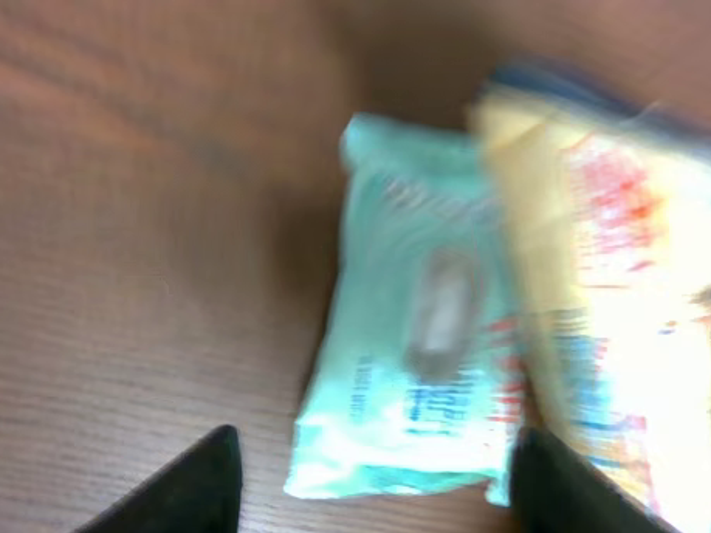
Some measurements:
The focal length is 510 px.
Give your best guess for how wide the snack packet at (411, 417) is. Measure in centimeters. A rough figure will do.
Probably around 6 cm.
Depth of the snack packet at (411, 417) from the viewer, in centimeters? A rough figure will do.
Maybe 16 cm.
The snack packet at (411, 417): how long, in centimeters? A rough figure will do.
13 cm, roughly.
